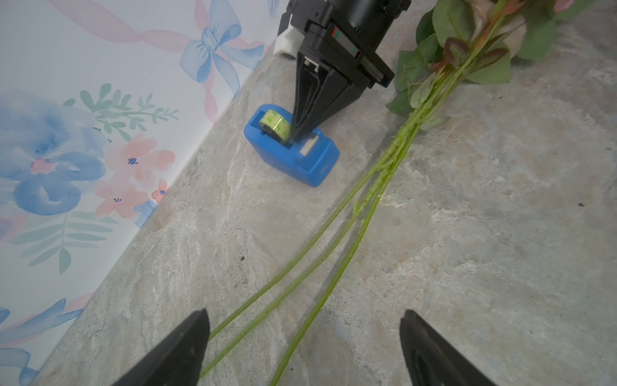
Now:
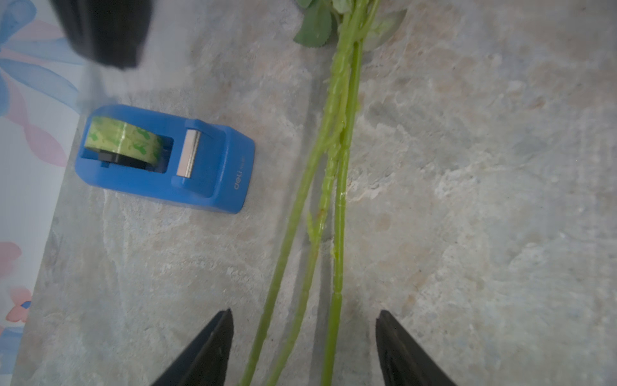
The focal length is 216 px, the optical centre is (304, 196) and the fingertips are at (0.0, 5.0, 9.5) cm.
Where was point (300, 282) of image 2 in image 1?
[336, 235]
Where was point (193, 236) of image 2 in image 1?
[283, 190]
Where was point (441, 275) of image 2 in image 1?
[416, 259]
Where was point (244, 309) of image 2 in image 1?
[299, 238]
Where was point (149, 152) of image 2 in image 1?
[286, 135]
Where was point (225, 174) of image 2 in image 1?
[319, 163]
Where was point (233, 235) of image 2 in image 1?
[307, 198]
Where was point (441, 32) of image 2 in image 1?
[472, 135]
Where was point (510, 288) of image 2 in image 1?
[450, 278]
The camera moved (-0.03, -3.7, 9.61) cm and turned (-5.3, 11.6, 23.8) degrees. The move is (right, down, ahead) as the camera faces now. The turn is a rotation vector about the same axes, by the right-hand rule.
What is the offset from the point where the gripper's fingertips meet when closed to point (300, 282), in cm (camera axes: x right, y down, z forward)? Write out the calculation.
In image 1: (336, 235)
Lens distortion: small
Corrected for the turn = (336, 235) rotated by (5.3, -11.6, -23.8) degrees = (302, 208)
Parallax in y = 208 - 282 = -74 px
Pixels from centre = 208 - 196 = 12 px
Depth = (focal length * move down - pixels from centre * move ahead) / parallax = (216 * (-3.7) - 12 * 9.61) / (-74) = (-799.2 - 115.32) / (-74) = -914.52 / (-74) = 12.4 cm
Right of the camera ≈ -0.2 cm
Down from the camera ≈ 4.6 cm
From the fingertips = (right, down, depth) - fingertips = (-0.2, 4.6, 12.4) - (0.0, 5.0, 9.5) = (-0.2, -0.4, 2.9) cm
Between the fingers? no
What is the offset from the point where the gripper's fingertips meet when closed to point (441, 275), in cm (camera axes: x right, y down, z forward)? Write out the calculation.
In image 1: (416, 259)
Lens distortion: small
Corrected for the turn = (416, 259) rotated by (5.3, -11.6, -23.8) degrees = (375, 197)
Parallax in y = 197 - 275 = -78 px
Pixels from centre = 197 - 196 = 1 px
Depth = (focal length * move down - pixels from centre * move ahead) / parallax = (216 * (-3.7) - 1 * 9.61) / (-78) = (-799.2 - 9.61) / (-78) = -808.81 / (-78) = 10.4 cm
Right of the camera ≈ 6.6 cm
Down from the camera ≈ 3.6 cm
From the fingertips = (right, down, depth) - fingertips = (6.6, 3.6, 10.4) - (0.0, 5.0, 9.5) = (6.6, -1.4, 0.9) cm
Between the fingers? no
